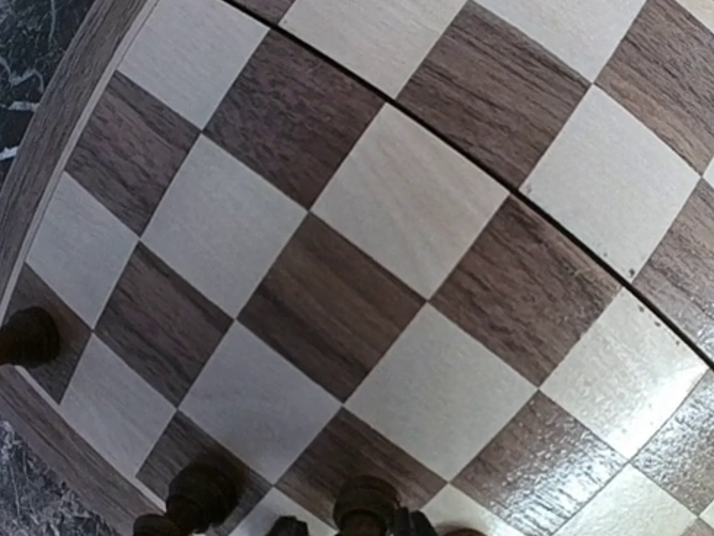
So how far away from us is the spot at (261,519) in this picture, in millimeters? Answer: 117 mm
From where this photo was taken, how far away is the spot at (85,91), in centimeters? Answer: 10.9 cm
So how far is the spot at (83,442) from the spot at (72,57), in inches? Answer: 4.2 in
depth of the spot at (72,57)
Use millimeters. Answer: 109 mm
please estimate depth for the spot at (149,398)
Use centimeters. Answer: 11.7 cm
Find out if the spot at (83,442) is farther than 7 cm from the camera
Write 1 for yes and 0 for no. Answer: 1
